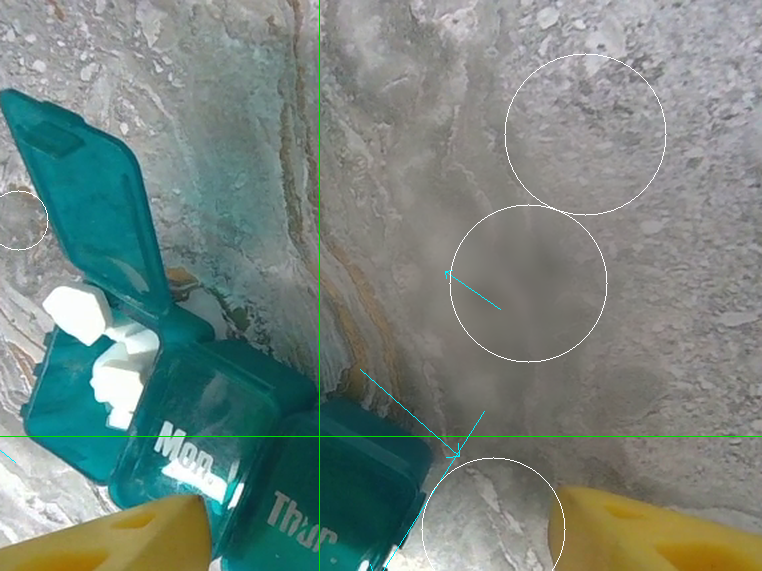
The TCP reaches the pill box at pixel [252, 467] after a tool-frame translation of 24 mm left, 4 mm up and 8 mm forward.
